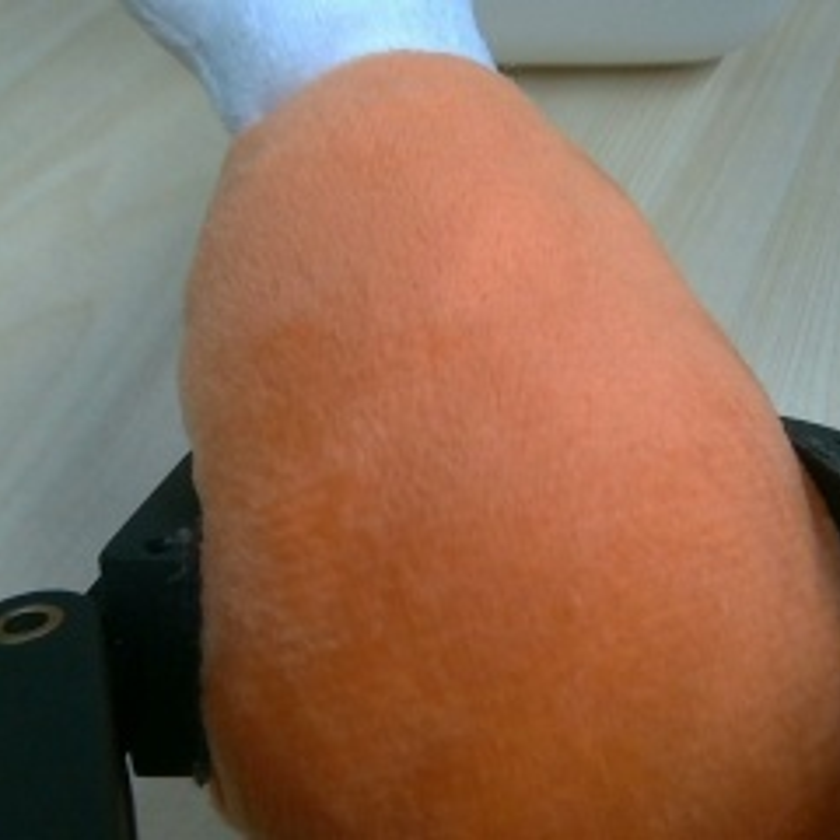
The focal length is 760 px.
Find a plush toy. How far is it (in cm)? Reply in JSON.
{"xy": [537, 649], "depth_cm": 6.1}
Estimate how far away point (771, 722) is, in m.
0.062
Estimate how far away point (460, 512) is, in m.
0.063
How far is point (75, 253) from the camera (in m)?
0.170
